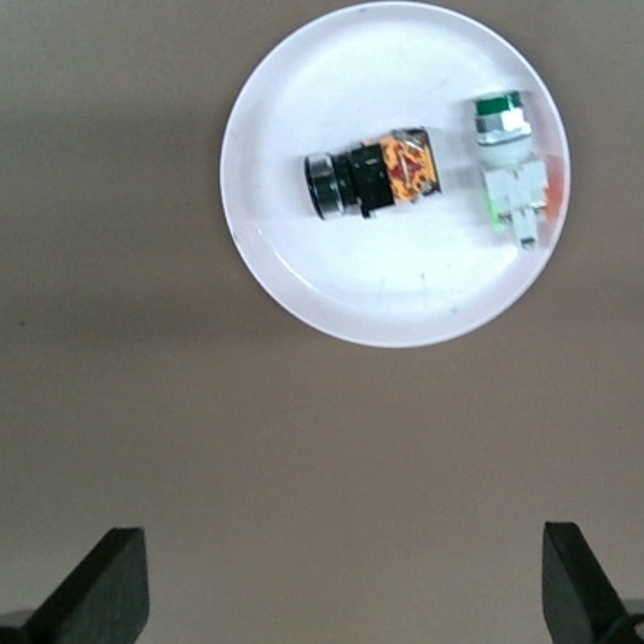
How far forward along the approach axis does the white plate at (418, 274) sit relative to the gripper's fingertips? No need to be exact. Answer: About 23 cm.
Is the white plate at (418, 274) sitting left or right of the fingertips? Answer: Right.
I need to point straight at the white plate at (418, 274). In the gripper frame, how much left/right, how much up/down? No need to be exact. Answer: Right by 3 cm, then up by 5 cm.
